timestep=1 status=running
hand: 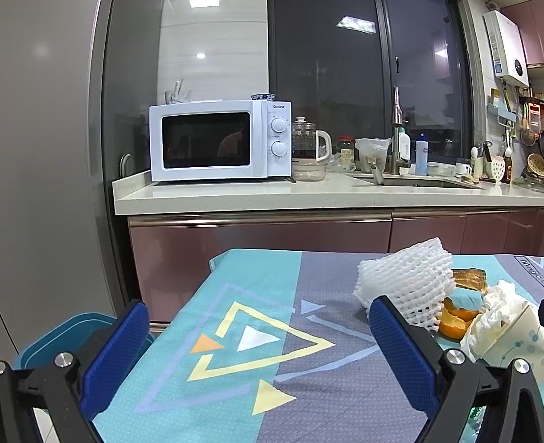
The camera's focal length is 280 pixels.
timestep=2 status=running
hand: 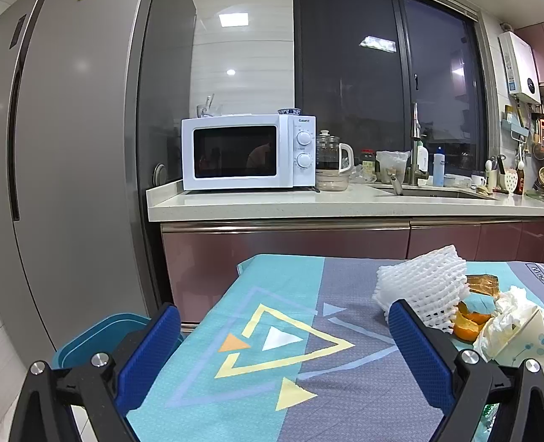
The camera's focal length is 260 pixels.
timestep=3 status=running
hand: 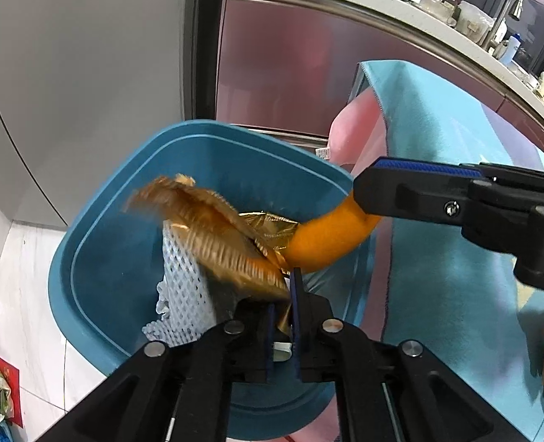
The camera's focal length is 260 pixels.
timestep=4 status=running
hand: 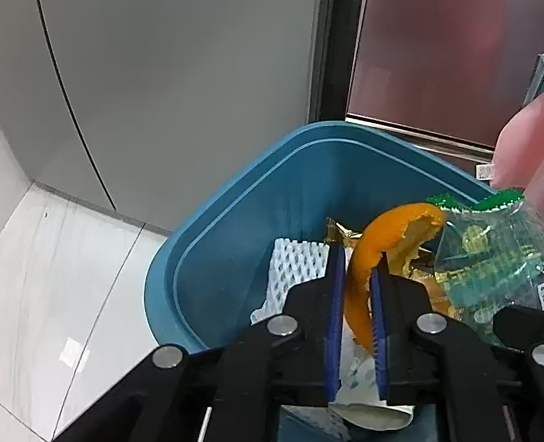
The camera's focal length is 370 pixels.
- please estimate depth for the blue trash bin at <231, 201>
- 23.4 centimetres from the camera.
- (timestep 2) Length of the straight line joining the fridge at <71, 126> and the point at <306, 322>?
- That's roughly 70.9 centimetres.
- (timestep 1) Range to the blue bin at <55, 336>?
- It's roughly 30.7 centimetres from the lens.
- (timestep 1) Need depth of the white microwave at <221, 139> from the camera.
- Close to 82.1 centimetres.
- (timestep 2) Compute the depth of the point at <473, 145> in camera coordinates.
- I'd estimate 141.5 centimetres.
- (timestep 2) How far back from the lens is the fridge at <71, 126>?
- That's 49.6 centimetres.
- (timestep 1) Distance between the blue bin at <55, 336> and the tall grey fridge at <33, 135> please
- I get 47.7 centimetres.
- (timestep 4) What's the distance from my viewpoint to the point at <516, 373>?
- It's about 6.5 centimetres away.
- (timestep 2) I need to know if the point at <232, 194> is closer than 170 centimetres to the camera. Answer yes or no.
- yes
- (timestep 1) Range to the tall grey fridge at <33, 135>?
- Estimated at 45.0 centimetres.
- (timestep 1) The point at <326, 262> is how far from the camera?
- Estimated at 47.4 centimetres.
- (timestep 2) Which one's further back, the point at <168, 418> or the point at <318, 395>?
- The point at <318, 395>, I'd say.
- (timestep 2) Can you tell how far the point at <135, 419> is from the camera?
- The camera is 15.1 centimetres from the point at <135, 419>.
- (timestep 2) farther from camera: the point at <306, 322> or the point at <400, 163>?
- The point at <400, 163> is the farther one.
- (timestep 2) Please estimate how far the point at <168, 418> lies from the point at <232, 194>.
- 71.8 centimetres
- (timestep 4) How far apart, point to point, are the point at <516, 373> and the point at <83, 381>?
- Just about 99.3 centimetres.
